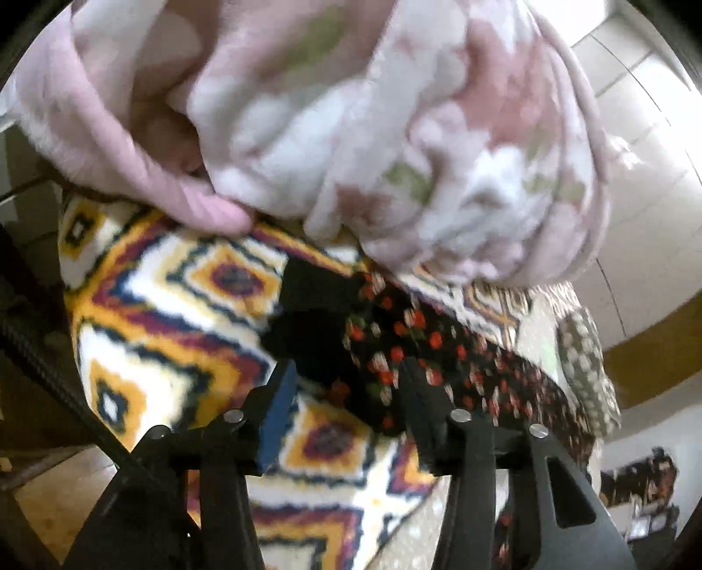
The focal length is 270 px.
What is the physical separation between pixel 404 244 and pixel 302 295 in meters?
0.094

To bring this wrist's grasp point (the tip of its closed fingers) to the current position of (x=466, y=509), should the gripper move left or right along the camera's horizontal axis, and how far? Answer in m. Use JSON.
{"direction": "right", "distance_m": 0.026}

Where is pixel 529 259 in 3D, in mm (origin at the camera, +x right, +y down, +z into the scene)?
(228, -44, 283)

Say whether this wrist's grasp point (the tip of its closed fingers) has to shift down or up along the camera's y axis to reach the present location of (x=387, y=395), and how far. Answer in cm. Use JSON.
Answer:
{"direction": "down", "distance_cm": 4.4}

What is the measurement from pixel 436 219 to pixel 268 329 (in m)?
0.144

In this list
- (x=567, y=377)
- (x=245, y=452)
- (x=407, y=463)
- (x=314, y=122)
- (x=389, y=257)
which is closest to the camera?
(x=245, y=452)

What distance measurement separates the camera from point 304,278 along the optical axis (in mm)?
208

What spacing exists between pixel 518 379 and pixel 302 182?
0.367 m

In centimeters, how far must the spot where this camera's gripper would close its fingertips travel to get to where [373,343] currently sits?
8.7

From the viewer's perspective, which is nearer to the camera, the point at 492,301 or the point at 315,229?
the point at 315,229

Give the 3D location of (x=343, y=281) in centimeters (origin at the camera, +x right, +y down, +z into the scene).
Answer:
(-0.4, -1.1, 22.8)

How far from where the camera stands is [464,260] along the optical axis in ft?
0.936

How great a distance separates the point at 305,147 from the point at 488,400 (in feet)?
0.995

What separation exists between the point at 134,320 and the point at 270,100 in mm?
148

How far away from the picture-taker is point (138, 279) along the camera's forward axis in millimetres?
132

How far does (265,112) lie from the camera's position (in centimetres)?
12.3

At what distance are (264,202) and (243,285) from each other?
0.059 metres

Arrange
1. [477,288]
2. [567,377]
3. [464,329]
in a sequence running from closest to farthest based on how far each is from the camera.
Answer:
[464,329] → [477,288] → [567,377]

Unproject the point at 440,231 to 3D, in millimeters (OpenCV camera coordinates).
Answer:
(74, -51, 206)

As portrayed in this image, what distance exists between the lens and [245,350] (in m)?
0.156

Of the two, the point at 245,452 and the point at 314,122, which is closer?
the point at 245,452

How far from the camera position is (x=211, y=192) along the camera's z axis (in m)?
0.160

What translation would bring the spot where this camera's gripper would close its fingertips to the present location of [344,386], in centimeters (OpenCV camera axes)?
(-0.2, 3.0, 5.3)

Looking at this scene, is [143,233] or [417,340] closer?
[143,233]

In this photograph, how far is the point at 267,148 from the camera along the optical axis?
0.474 feet

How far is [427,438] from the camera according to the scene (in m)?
0.074

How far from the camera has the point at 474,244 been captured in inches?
9.64
